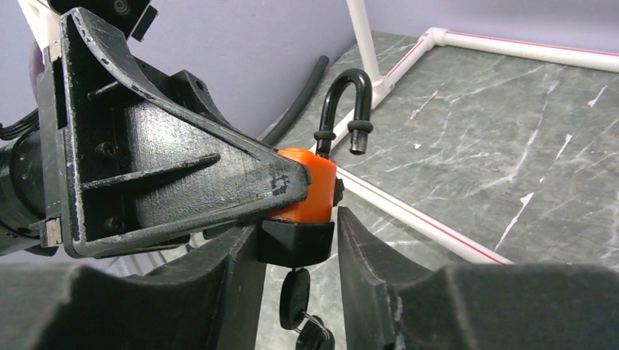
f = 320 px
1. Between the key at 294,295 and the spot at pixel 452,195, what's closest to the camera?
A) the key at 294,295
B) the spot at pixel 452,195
A) the key at 294,295
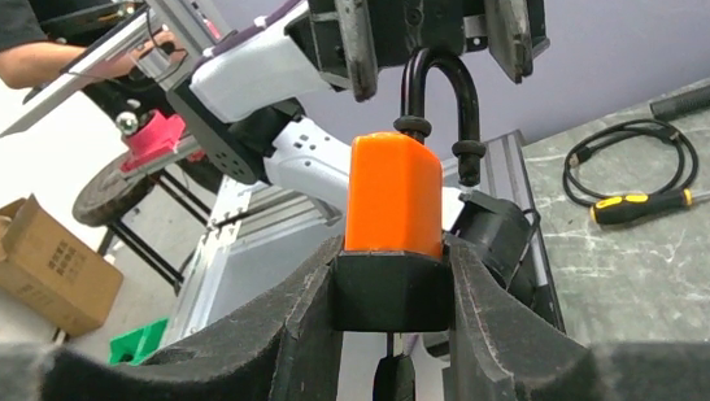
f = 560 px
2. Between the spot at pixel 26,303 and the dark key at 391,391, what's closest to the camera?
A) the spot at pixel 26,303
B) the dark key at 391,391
B) the dark key at 391,391
